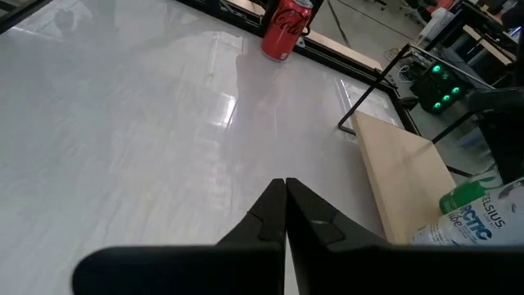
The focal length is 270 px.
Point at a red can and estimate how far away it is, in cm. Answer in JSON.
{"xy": [290, 20], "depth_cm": 51.0}
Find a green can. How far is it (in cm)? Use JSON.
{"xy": [486, 180], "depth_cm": 30.8}
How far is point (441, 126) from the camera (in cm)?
304.5
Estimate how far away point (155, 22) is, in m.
0.482
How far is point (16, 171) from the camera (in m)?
0.237
